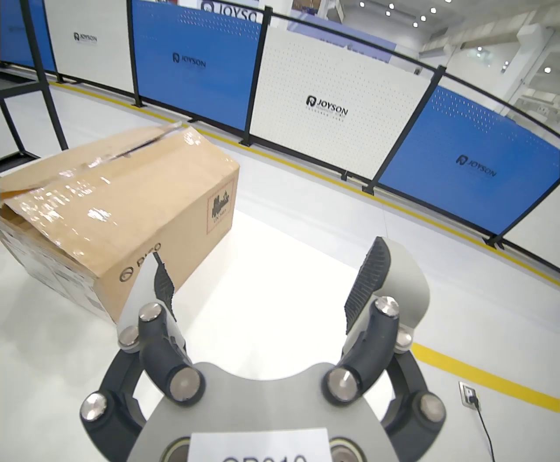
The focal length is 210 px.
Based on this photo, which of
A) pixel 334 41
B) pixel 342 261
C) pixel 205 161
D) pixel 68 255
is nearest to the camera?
pixel 68 255

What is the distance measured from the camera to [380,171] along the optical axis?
7.285 feet

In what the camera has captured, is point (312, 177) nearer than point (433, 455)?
No

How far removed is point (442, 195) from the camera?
7.010 ft

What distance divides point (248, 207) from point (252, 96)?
52.52 inches

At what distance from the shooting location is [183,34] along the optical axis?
1846 mm

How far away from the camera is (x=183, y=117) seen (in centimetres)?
238.8

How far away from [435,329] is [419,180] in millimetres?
1579

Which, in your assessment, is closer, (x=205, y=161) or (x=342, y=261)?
(x=205, y=161)

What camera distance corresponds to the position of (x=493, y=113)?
1.609 meters

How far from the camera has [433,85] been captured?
1.671m

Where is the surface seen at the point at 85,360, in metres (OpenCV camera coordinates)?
(-0.256, 0.176, 0.274)

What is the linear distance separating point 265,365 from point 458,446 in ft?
3.504

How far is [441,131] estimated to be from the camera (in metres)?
1.829

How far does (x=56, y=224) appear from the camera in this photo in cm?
22.4

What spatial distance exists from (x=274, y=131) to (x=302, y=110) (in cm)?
36.8

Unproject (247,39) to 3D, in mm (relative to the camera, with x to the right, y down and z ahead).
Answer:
(-240, -1732, 1813)

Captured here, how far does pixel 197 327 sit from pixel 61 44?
3591mm

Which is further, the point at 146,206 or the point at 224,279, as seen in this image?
the point at 224,279

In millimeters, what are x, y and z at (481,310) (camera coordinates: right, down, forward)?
(1418, 543, 1359)

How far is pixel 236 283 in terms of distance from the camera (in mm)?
408

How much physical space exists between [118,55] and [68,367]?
3012mm

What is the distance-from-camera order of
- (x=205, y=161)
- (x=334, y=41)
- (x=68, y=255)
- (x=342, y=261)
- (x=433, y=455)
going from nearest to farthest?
(x=68, y=255) < (x=205, y=161) < (x=433, y=455) < (x=342, y=261) < (x=334, y=41)
